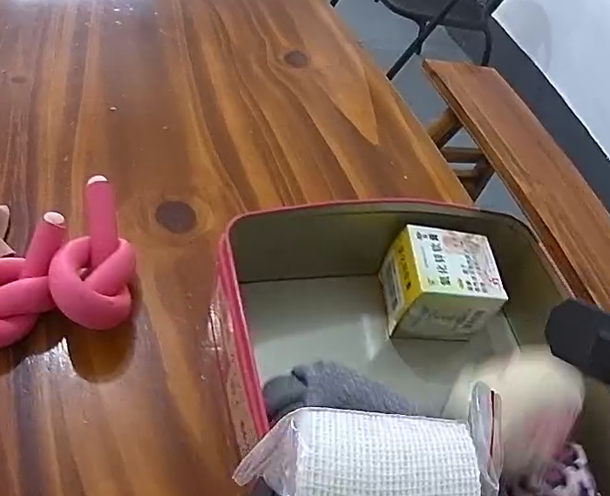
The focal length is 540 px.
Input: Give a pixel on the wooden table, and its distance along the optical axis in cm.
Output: (x=23, y=89), 35 cm
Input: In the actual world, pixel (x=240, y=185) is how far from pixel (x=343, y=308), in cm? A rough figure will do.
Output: 10 cm.
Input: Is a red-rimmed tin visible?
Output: Yes.
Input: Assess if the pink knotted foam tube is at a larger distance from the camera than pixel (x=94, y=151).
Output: No.
